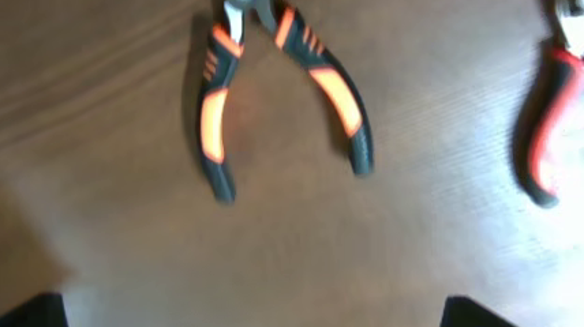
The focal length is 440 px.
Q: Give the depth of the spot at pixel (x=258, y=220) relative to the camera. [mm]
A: 262 millimeters
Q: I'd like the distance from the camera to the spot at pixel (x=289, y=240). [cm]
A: 26.8 centimeters
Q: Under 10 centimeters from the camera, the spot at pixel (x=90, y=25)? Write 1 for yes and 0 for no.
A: 0
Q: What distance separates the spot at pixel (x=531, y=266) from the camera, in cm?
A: 28.0 centimeters
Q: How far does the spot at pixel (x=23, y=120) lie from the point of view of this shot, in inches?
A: 9.1 inches
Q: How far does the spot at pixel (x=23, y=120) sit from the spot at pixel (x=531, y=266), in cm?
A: 30.7 centimeters
